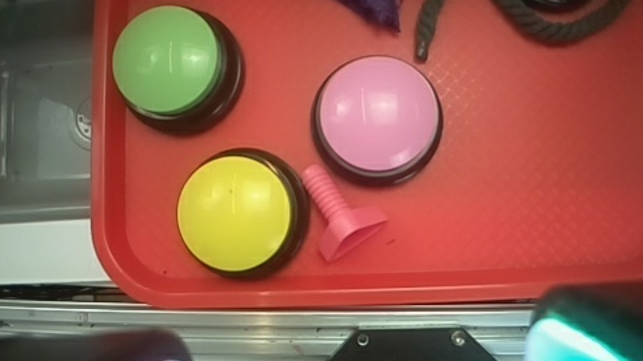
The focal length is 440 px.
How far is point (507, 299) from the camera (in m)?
0.289
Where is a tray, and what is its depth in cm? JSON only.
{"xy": [551, 208], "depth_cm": 30.0}
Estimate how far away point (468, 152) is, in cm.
30.1
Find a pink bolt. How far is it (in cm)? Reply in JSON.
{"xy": [339, 217], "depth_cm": 26.0}
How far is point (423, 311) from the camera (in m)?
0.289
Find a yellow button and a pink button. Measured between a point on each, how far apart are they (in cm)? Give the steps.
Yellow button: at (234, 213), depth ≈ 26.4 cm
Pink button: at (379, 119), depth ≈ 27.6 cm
Difference across the image ≈ 10.6 cm
Depth difference = 27.6 - 26.4 = 1.2 cm
Total distance = √(difference across the image² + depth difference²) = √(10.6² + 1.2²) = 10.7 cm
